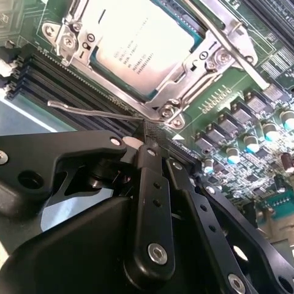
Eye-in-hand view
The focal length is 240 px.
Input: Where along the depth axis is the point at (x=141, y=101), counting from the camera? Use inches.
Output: Roughly 6.0 inches from the viewpoint.
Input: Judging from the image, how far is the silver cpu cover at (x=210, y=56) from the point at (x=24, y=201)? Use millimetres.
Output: About 108 millimetres apart.
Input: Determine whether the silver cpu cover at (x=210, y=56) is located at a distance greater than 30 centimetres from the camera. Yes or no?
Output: no
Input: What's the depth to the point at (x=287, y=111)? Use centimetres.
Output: Depth: 14.1 centimetres.
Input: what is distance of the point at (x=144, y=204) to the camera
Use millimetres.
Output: Approximately 79 millimetres.
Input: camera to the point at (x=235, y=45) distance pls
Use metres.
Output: 0.121 metres or so.
